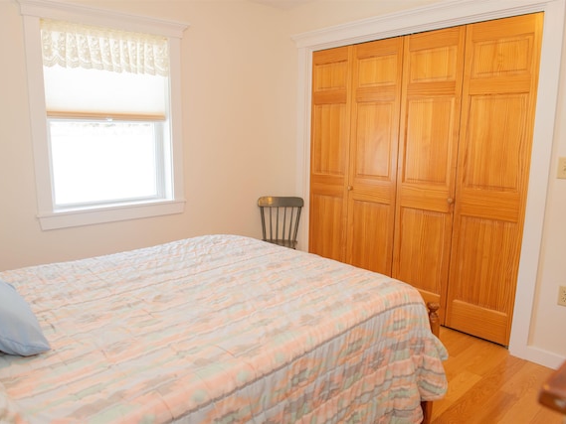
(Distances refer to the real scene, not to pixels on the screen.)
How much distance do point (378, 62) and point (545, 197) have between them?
1.56m

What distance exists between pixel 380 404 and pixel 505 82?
211cm

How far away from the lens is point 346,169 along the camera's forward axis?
12.0 feet

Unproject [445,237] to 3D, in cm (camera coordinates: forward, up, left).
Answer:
(309, -19, -116)

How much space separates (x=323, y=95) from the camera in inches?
147

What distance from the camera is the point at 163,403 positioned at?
1.11 m

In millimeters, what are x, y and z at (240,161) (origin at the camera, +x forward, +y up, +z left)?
(3809, 454, 384)

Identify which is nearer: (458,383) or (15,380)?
(15,380)

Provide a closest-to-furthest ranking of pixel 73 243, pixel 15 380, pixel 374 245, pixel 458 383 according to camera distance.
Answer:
1. pixel 15 380
2. pixel 458 383
3. pixel 73 243
4. pixel 374 245

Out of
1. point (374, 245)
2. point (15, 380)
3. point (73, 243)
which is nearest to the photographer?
point (15, 380)

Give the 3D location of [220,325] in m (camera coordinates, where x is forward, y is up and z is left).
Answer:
(1.54, -0.41, 0.23)

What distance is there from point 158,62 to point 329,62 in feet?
4.66

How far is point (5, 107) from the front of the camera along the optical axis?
2.56 meters

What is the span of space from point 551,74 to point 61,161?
3.12 m

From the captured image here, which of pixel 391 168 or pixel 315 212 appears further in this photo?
pixel 315 212

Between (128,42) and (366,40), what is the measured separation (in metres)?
1.80

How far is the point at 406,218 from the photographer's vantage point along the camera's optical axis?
330 cm

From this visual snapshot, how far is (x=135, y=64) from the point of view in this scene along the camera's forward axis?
3.06 metres

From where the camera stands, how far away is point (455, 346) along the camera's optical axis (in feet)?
9.54

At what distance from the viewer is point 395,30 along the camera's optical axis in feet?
10.4

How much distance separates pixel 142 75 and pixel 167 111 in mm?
311

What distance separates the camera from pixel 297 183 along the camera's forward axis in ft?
13.3
